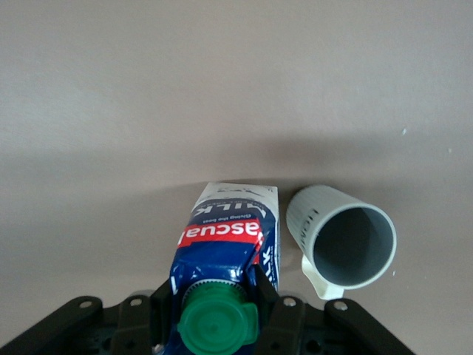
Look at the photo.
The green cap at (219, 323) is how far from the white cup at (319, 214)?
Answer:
Around 16.6cm, point to point.
